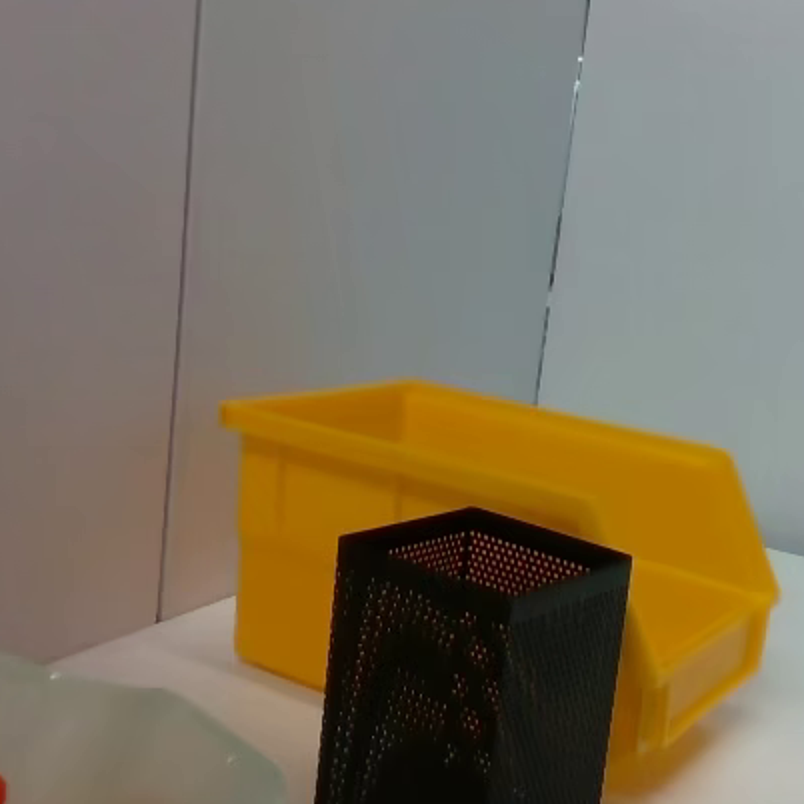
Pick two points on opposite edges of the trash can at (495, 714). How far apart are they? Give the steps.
Actual size ~ 9.6 cm
Edges: (324, 695), (609, 727)
Apparent size = sqrt((609 - 324)**2 + (727 - 695)**2) = 287 px
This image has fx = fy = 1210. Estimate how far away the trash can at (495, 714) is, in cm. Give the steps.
Distance = focal length * actual size / apparent size = 1210 * 9.6 / 287 = 40.5 cm
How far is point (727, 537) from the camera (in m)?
0.549
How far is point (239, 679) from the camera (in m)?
0.535
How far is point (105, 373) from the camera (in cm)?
52.2
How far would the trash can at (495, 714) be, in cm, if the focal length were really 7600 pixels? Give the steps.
Distance = focal length * actual size / apparent size = 7600 * 9.6 / 287 = 254.2 cm
